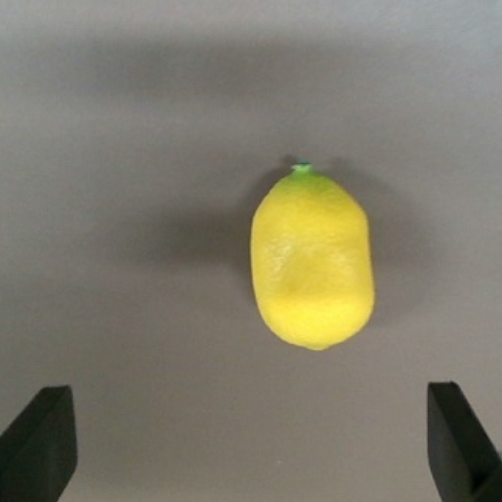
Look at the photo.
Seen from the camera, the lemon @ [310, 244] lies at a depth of 26.8 cm.
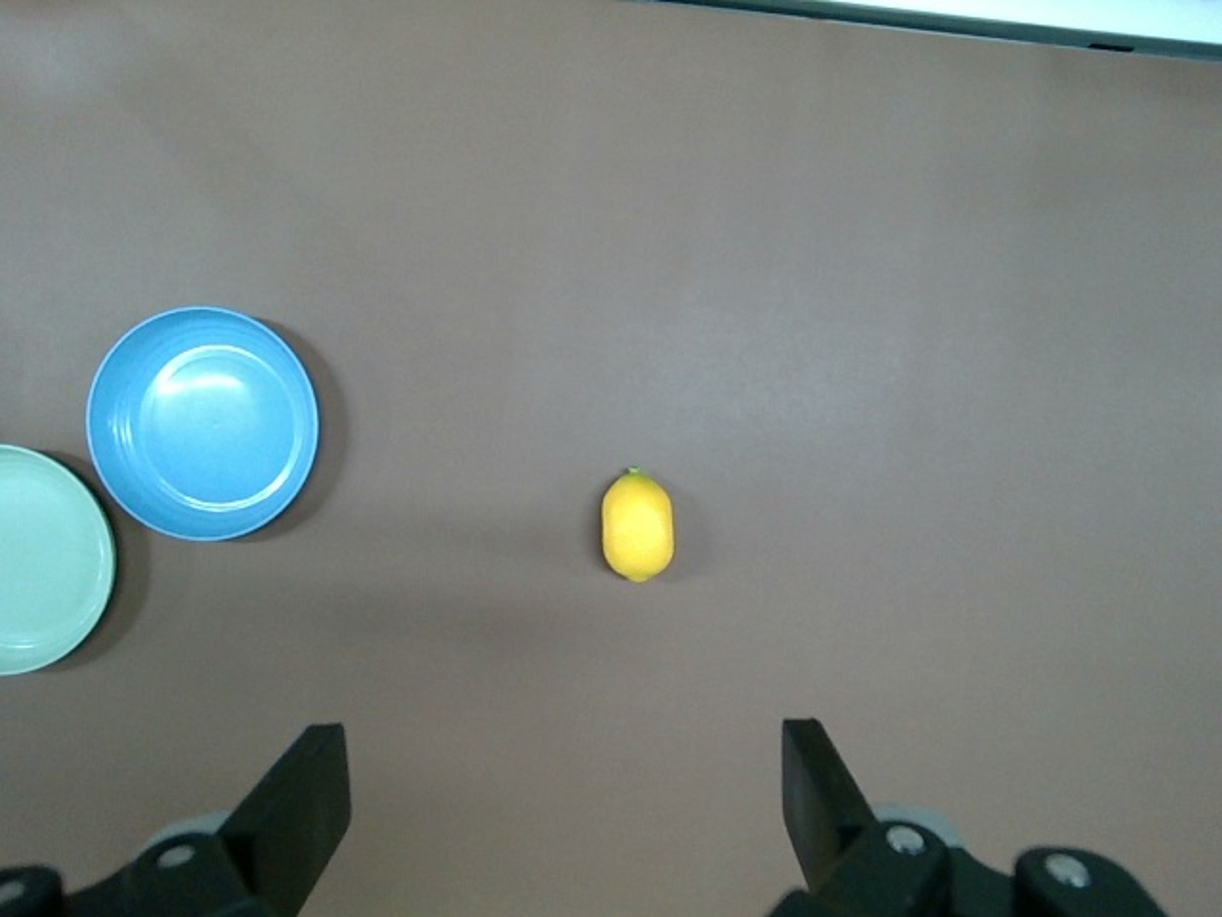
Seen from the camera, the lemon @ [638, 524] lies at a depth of 58.2 cm.
